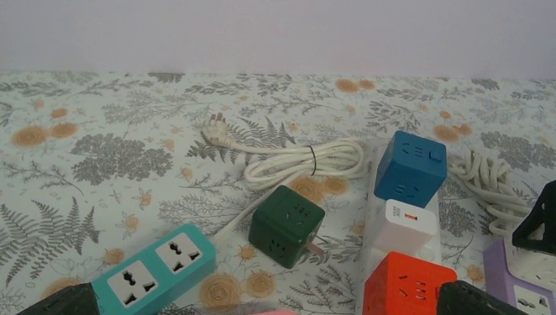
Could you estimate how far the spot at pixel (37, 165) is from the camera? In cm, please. 42.3
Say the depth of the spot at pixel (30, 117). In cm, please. 47.8
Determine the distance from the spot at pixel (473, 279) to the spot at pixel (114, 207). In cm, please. 41.3
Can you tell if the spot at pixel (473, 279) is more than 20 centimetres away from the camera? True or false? True.
